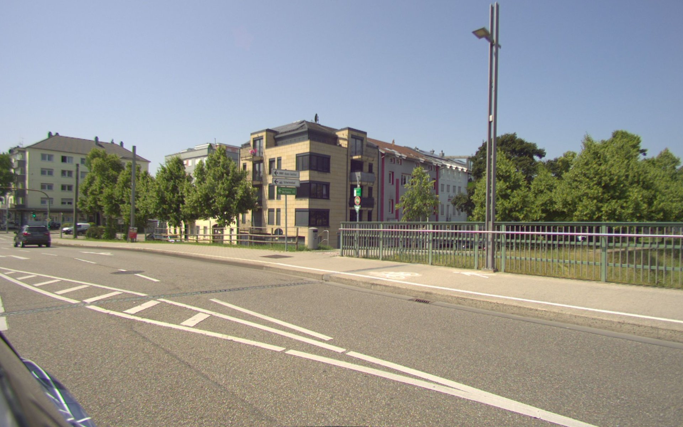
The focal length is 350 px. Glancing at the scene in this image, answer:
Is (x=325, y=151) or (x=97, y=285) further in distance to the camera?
(x=325, y=151)

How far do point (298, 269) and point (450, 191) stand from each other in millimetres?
48075

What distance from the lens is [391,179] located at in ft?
144

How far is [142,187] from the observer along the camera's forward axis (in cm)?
3577

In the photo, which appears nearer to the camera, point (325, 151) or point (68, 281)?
point (68, 281)

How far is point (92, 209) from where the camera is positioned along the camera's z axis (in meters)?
45.1

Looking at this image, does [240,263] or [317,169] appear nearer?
[240,263]

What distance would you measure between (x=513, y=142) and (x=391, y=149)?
48.5 feet

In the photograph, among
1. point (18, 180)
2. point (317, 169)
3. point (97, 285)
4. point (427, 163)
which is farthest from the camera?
point (18, 180)

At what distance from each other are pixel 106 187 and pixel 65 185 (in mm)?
39325

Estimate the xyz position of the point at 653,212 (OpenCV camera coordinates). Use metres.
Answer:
(24.54, 0.05, 27.44)

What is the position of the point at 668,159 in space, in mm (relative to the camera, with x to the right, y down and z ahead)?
(48438, -7461, 51805)

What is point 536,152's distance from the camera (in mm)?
40658

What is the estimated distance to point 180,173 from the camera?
30722mm

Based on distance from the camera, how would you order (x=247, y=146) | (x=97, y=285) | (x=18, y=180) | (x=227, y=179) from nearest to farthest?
(x=97, y=285)
(x=227, y=179)
(x=247, y=146)
(x=18, y=180)

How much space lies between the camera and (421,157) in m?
52.5

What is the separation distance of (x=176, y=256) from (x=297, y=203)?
64.3ft

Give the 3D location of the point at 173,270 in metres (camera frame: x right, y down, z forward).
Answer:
(-5.08, 1.76, 11.04)

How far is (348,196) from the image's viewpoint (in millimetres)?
38093

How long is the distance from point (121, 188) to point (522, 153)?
46.1 metres

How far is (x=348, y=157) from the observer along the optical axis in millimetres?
38152

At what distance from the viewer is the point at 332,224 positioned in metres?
36.5

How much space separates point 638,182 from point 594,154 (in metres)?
6.94
